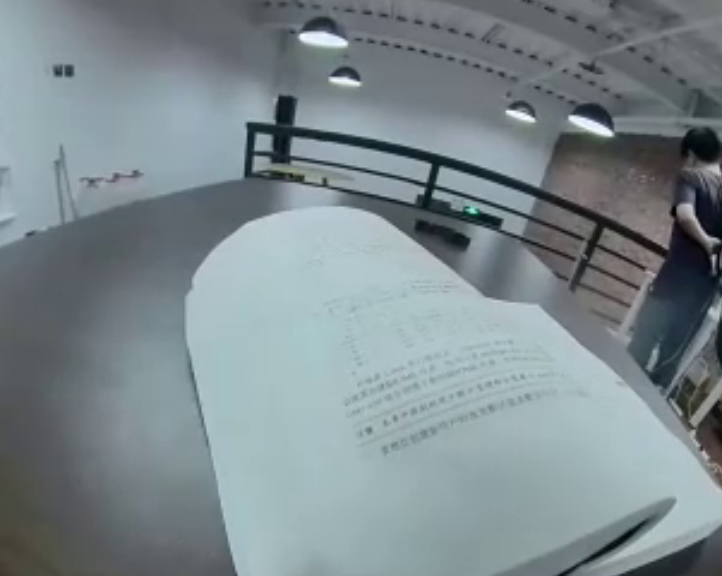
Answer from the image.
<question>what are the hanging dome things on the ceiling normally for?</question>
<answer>lighting up the room</answer>
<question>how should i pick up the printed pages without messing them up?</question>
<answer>slide under an edge and grip gently so the paper doesn't crease or tear.</answer>
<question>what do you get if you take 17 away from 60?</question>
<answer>43</answer>
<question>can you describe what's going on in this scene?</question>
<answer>some white pages with printed text are lying on a dark surface, with a dark metal railing behind them. a person in dark clothes stands off to the right near a brick wall. the room has white walls and dome-shaped lamps hanging from the ceiling.</answer>
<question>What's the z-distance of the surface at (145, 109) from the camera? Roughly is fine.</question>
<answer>11 ft</answer>
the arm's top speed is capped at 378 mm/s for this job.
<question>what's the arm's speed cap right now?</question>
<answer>the arm's top speed is capped at 378 mm/s.</answer>
